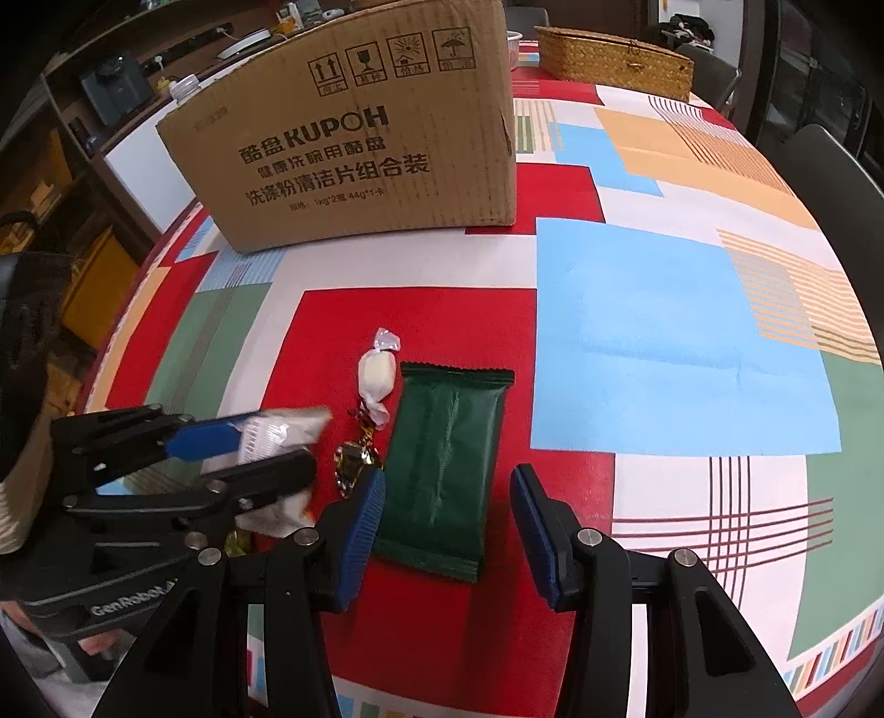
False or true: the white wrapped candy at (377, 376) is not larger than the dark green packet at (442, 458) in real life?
true
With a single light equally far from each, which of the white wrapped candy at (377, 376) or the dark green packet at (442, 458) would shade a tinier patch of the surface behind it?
the white wrapped candy
